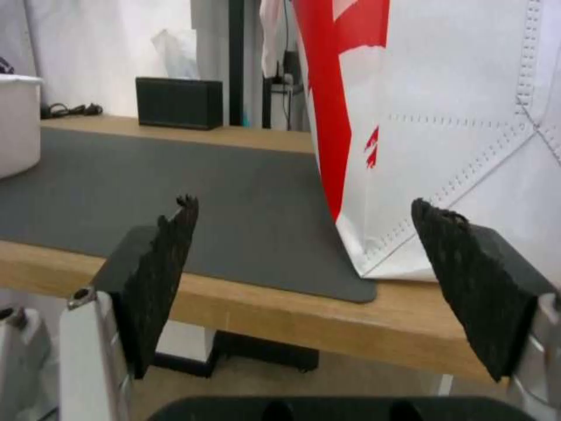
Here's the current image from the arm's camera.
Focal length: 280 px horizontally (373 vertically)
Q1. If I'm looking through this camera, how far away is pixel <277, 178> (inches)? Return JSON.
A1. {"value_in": 17.5}

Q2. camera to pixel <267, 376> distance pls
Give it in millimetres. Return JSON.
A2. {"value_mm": 1148}

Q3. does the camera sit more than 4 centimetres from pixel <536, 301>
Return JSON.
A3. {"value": true}

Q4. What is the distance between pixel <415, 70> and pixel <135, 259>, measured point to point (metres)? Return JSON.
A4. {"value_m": 0.196}

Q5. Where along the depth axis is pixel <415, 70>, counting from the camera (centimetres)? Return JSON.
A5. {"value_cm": 19.8}

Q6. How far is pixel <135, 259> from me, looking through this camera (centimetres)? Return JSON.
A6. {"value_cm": 8.5}

